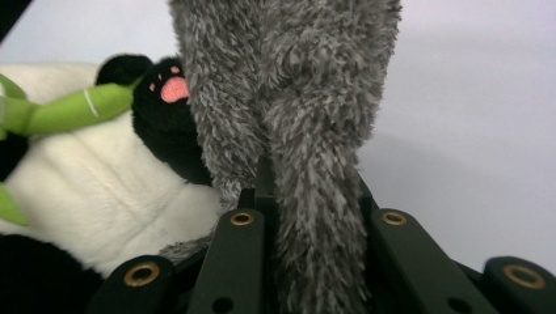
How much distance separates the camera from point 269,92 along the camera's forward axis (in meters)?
0.084

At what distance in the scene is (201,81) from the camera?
9.4 centimetres

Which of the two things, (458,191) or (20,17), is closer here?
(458,191)

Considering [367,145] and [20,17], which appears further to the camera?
[20,17]

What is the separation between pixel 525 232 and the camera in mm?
148

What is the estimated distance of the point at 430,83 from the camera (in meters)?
0.190

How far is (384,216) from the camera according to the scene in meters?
0.076

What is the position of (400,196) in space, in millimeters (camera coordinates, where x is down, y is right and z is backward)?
(25, 75, -173)

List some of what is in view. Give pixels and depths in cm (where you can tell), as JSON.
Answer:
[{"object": "grey cloth", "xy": [295, 131], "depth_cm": 7.5}, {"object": "green bamboo stalk", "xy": [71, 107]}]

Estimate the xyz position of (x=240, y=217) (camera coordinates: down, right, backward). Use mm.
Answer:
(16, -10, -76)

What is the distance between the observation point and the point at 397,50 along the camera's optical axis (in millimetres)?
206

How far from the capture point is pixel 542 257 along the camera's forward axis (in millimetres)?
144

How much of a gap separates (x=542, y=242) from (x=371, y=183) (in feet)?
0.289

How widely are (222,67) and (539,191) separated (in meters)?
0.176

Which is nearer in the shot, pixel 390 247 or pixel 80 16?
pixel 390 247

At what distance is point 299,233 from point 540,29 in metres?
0.216

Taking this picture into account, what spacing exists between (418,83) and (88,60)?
1.187ft

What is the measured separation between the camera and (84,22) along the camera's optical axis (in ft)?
1.226
